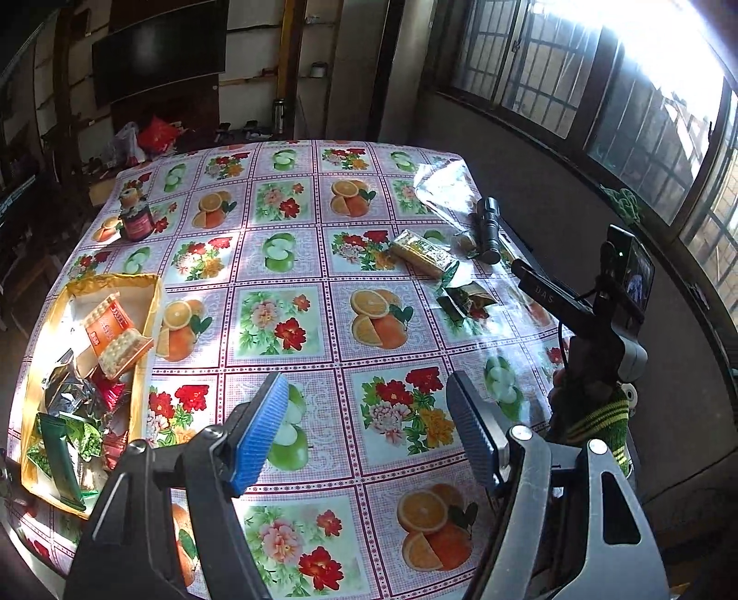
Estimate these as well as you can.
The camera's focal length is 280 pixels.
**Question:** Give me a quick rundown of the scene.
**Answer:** A table with a fruit-and-flower patterned cover fills most of the view, with a tray of packaged snacks on the left and a dark jar farther back. On the right there are a black flashlight, some small packages and another gripper-like device with a screen, next to barred windows. A dark TV-like panel and shelves are in the background.

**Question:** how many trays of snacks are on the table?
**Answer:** There is one tray of snacks on the table.

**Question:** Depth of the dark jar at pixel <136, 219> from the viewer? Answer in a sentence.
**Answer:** That's 33.5 cm.

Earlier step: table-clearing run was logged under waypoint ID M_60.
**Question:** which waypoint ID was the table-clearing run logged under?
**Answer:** It was logged under waypoint ID M_60.

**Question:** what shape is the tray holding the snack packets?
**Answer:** Rectangular with rounded corners

